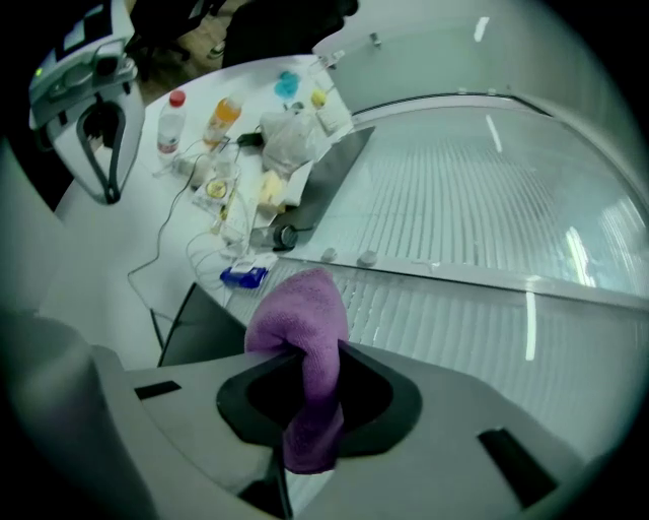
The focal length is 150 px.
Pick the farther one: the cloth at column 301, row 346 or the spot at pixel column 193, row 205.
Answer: the spot at pixel column 193, row 205
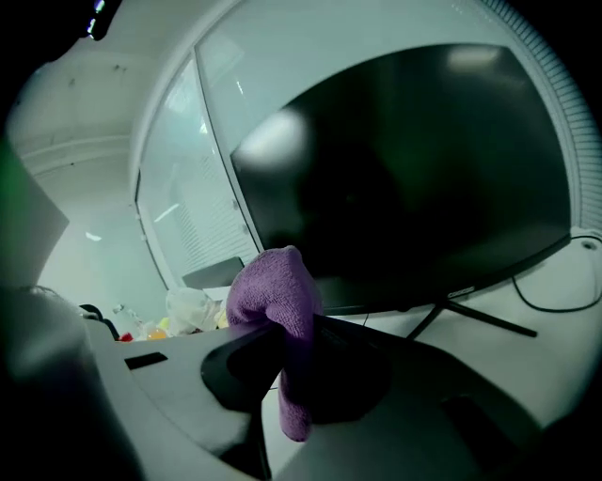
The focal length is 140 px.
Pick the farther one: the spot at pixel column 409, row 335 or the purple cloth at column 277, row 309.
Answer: the spot at pixel column 409, row 335
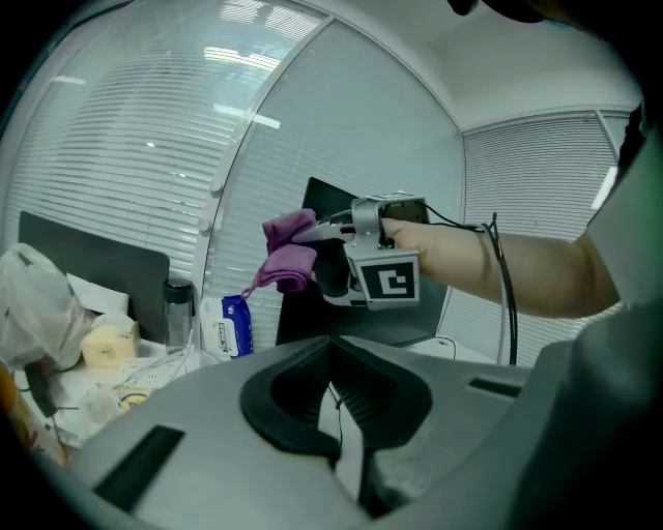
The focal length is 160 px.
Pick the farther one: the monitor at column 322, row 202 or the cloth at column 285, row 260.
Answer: the monitor
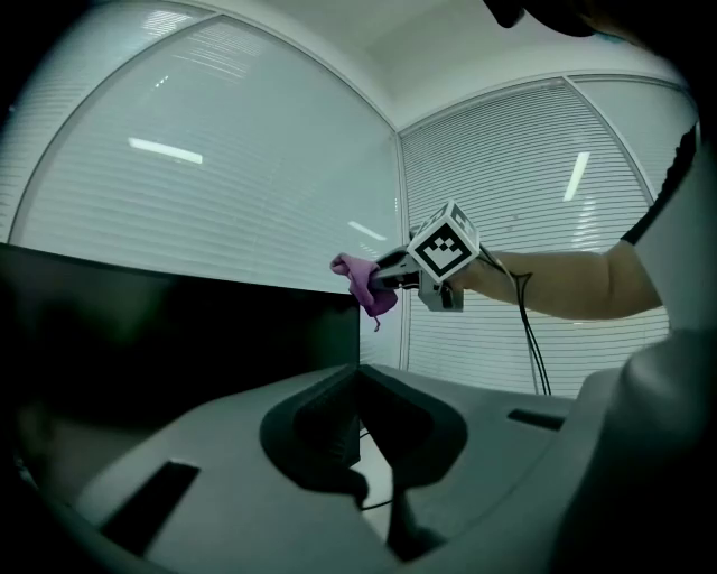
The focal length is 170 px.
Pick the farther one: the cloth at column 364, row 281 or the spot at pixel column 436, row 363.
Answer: the spot at pixel column 436, row 363
